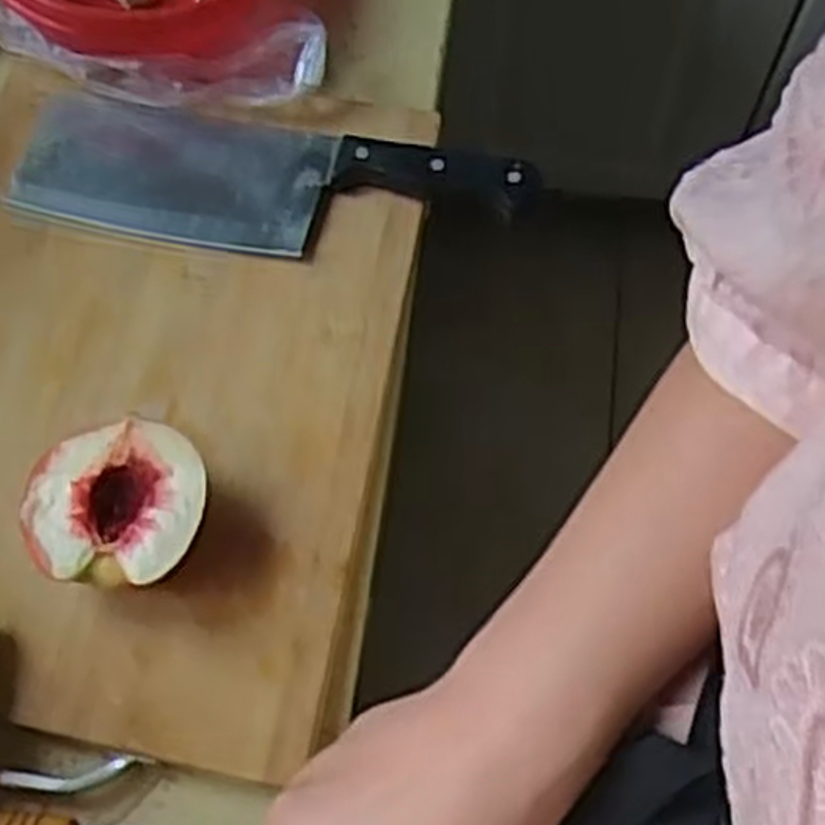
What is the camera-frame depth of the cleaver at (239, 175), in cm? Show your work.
Edges: (26, 144), (509, 215)
Actual span across the view ~ 26.0 cm
Apparent span = sqrt((509 - 26)**2 + (215 - 144)**2) = 488 px
Focal length ~ 1150 px
Distance from the camera = focal length * actual span / apparent span = 1150 * 26.0 / 488 = 61.3 cm
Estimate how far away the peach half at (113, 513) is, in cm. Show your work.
Edges: (22, 502), (207, 502)
Actual span across the view ~ 8.3 cm
Apparent span = 207 - 22 = 185 px
Distance from the camera = focal length * actual span / apparent span = 1150 * 8.3 / 185 = 51.6 cm
